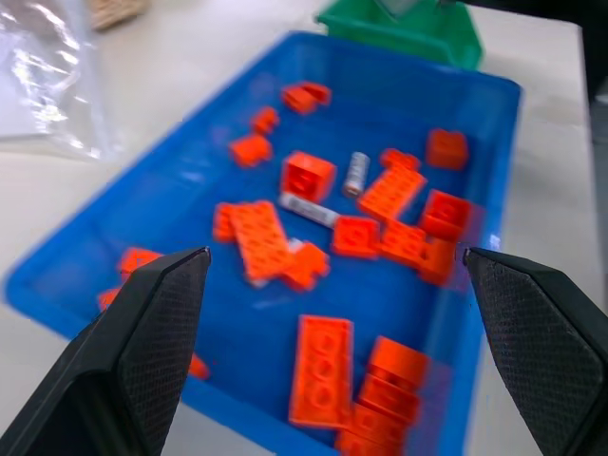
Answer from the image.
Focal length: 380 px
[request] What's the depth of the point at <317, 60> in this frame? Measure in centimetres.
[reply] 38.5cm.
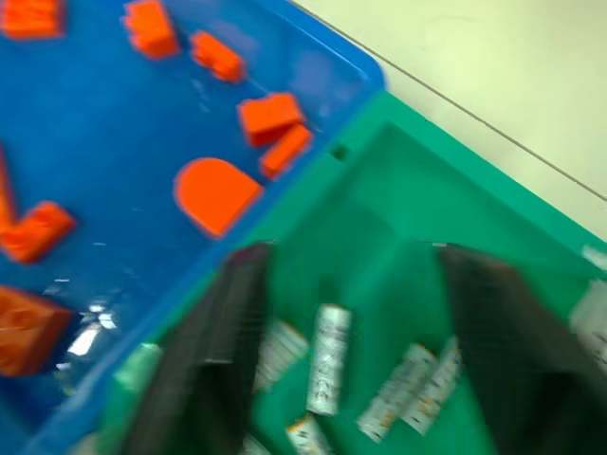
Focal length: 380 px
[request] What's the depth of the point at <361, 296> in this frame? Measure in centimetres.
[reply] 19.3cm.
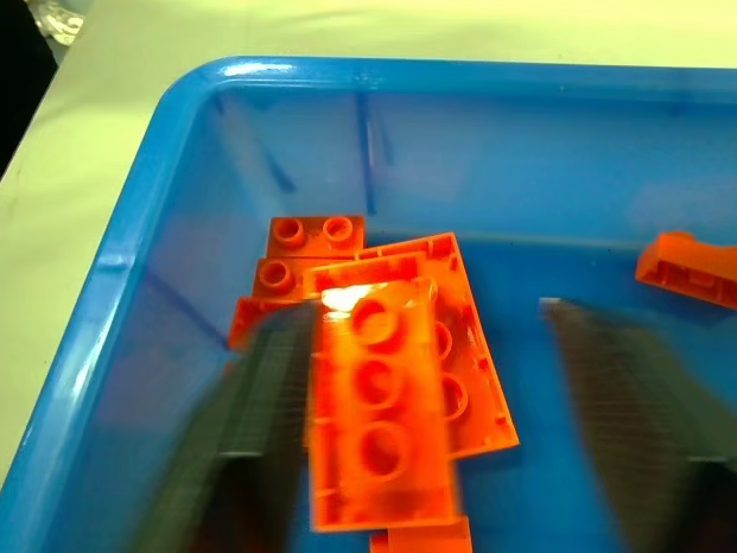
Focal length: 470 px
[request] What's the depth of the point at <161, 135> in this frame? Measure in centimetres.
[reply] 11.1cm.
